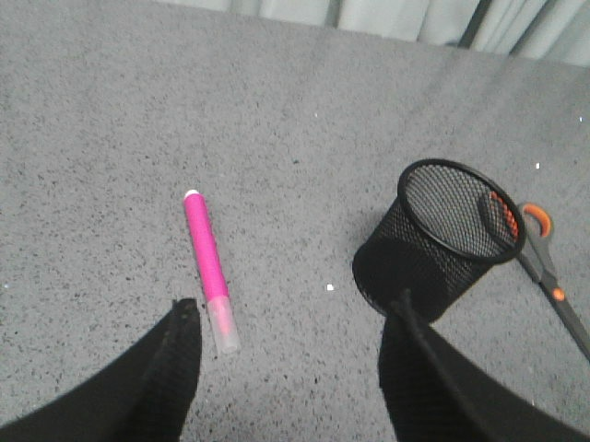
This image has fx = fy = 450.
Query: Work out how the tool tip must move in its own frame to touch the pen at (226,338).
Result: left 4.2 centimeters, then down 11.2 centimeters, then forward 14.6 centimeters
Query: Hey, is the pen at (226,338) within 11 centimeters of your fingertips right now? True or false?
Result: false
